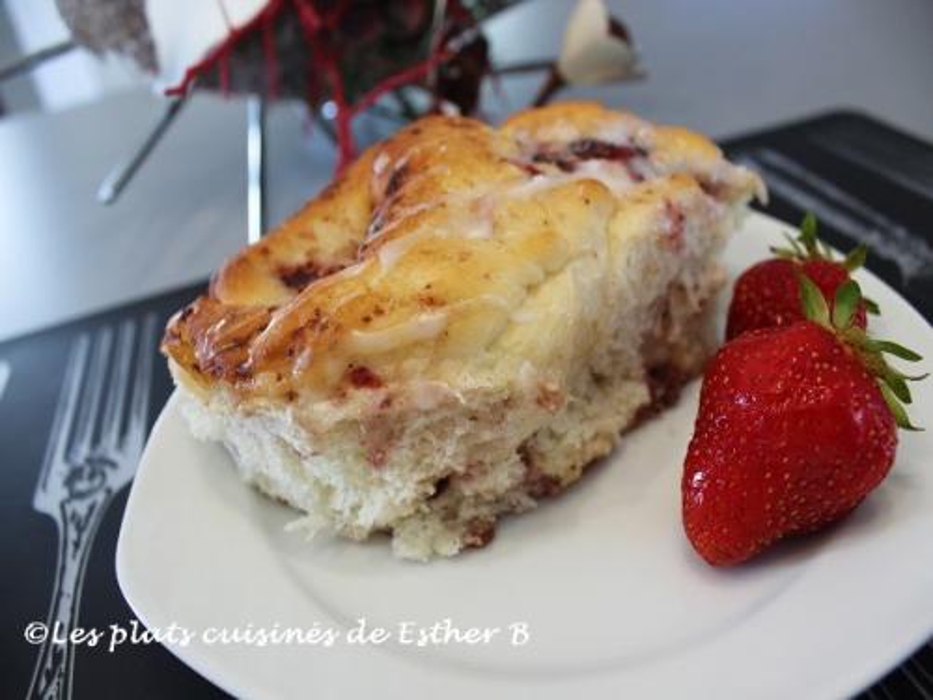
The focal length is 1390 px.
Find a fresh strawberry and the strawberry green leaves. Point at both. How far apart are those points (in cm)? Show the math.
Fresh strawberry: at (790, 428), depth ≈ 19.9 cm
Strawberry green leaves: at (863, 344), depth ≈ 20.4 cm
Difference across the image ≈ 1.7 cm
Depth difference = 20.4 - 19.9 = 0.5 cm
Total distance = sqrt(difference across the image^2 + depth difference^2) = sqrt(1.7^2 + 0.5^2) = 1.8 cm
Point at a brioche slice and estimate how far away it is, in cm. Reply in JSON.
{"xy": [465, 322], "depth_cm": 21.0}
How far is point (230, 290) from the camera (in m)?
0.235
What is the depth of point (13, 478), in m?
0.267
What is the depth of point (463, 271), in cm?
21.4
